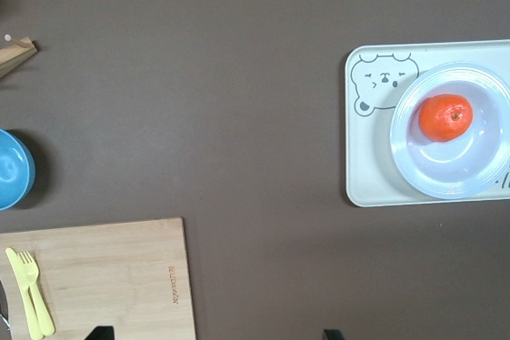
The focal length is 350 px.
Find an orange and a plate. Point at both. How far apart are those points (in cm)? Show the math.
Orange: pixel (445, 118), depth ≈ 54.7 cm
Plate: pixel (457, 168), depth ≈ 61.2 cm
Gap across the image ≈ 9.2 cm
Depth gap = 61.2 - 54.7 = 6.5 cm
Distance = √(gap across the image² + depth gap²) = √(9.2² + 6.5²) = 11.3 cm
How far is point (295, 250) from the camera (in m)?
0.63
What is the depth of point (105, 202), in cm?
61.0
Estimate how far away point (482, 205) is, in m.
0.62
